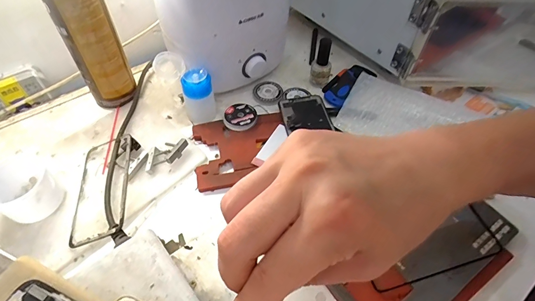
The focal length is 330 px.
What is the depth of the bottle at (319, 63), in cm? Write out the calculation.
Opposite edges: (324, 37), (318, 87)
True span ≈ 7.9 cm
Span in the image = √((324 − 318)² + (87 − 37)²) = 50 px
Depth = focal length × true span ÷ span in the image = 330 × 7.9 ÷ 50 = 52.1 cm
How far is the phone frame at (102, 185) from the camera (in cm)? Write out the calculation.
Opposite edges: (129, 134), (117, 244)
True span ≈ 13.5 cm
Span in the image = √((129 − 117)² + (244 − 134)²) = 111 px
Depth = focal length × true span ÷ span in the image = 330 × 13.5 ÷ 111 = 40.1 cm
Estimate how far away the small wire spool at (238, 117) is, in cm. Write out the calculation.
Opposite edges: (223, 117), (257, 117)
True span ≈ 5.1 cm
Span in the image = 257 − 223 = 34 px
Depth = focal length × true span ÷ span in the image = 330 × 5.1 ÷ 34 = 49.5 cm
